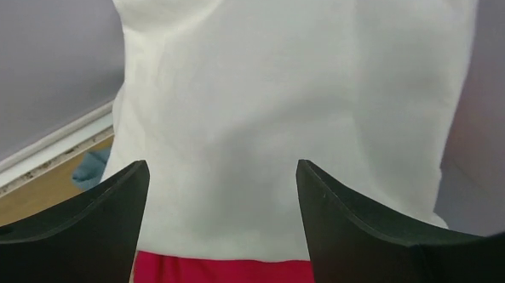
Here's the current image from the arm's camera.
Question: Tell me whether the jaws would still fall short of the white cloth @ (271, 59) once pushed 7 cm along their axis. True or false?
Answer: True

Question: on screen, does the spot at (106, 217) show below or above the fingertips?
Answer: Below

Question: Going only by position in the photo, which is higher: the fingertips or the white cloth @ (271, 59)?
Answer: The white cloth @ (271, 59)

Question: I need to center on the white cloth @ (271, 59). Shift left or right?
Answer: Right

